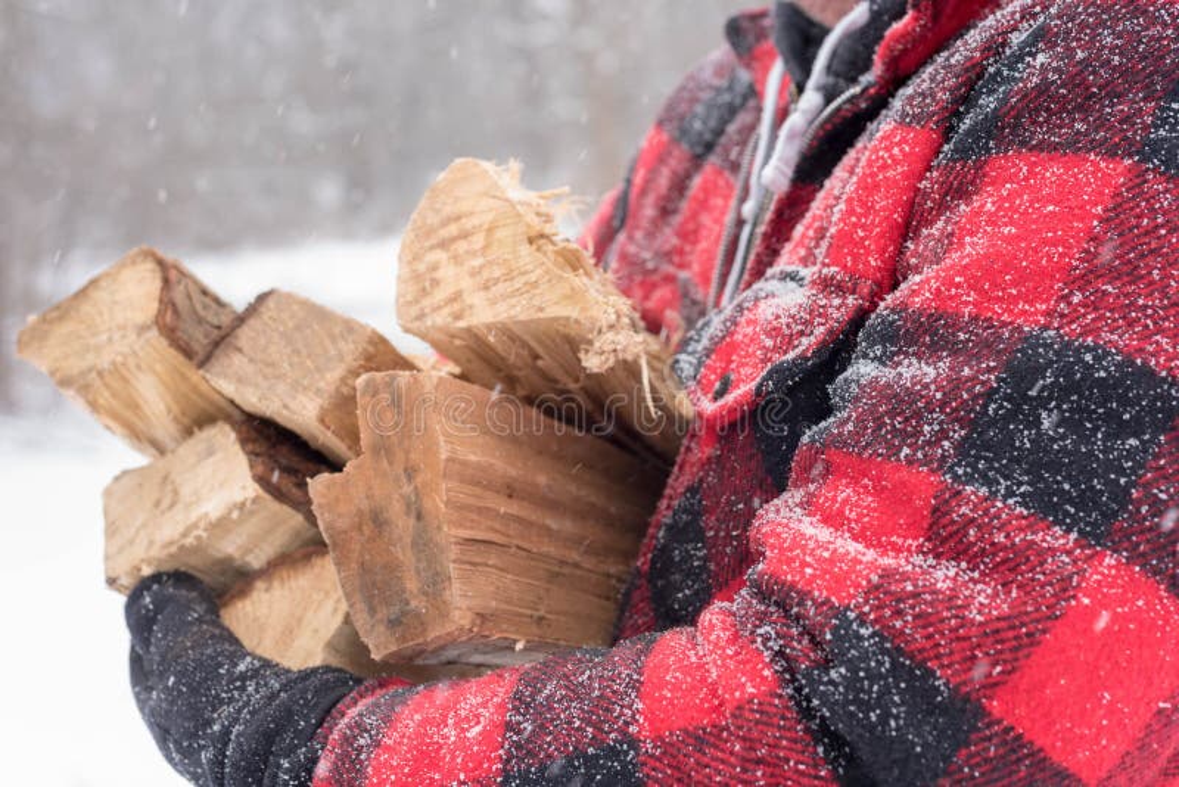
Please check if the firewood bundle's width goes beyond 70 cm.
nope

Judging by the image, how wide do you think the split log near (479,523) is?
15 cm

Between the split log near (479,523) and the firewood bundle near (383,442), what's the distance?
7 cm

